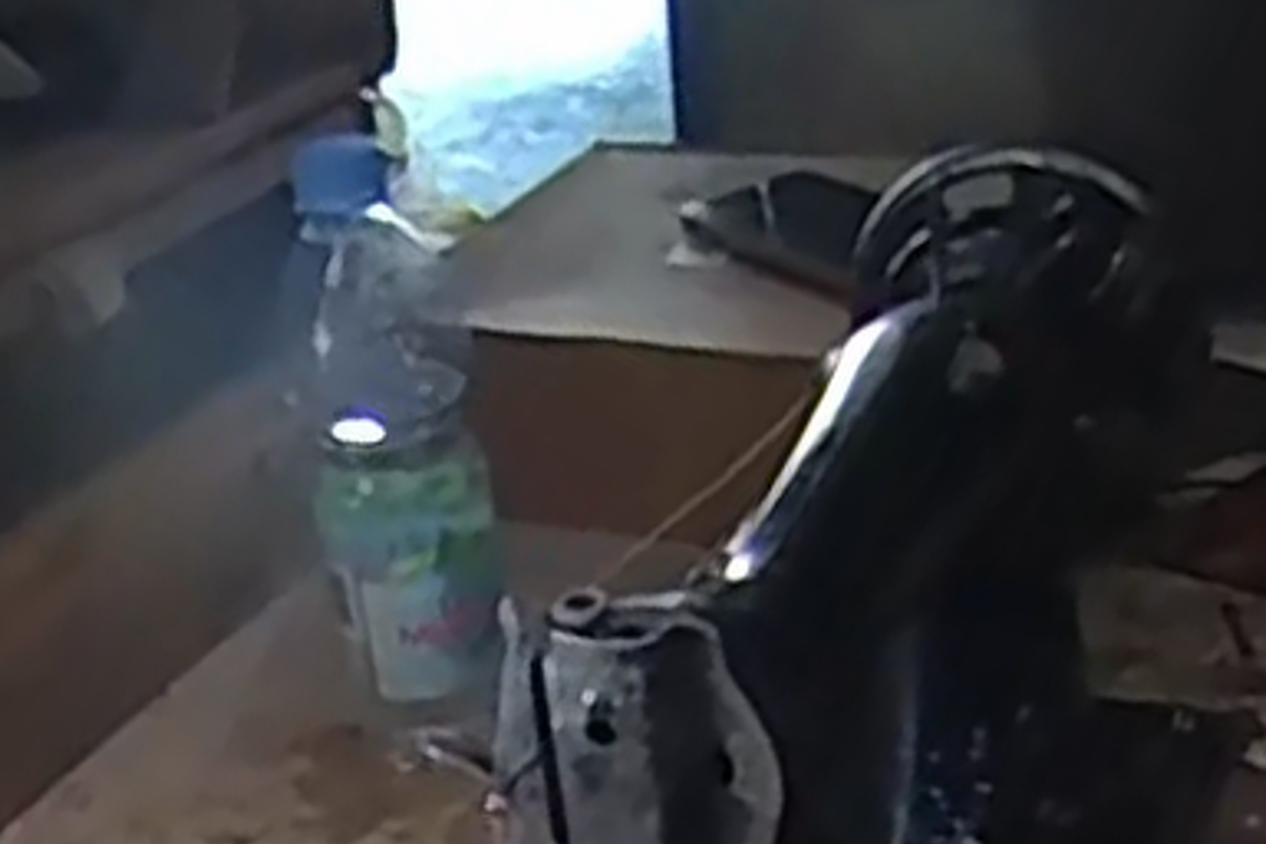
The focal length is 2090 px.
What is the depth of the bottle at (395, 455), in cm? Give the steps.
Opposite edges: (350, 133), (432, 711)
True size ~ 21.3 cm
Apparent size = sqrt((432 - 350)**2 + (711 - 133)**2) = 584 px
Depth = focal length * true size / apparent size = 2090 * 21.3 / 584 = 76.2 cm
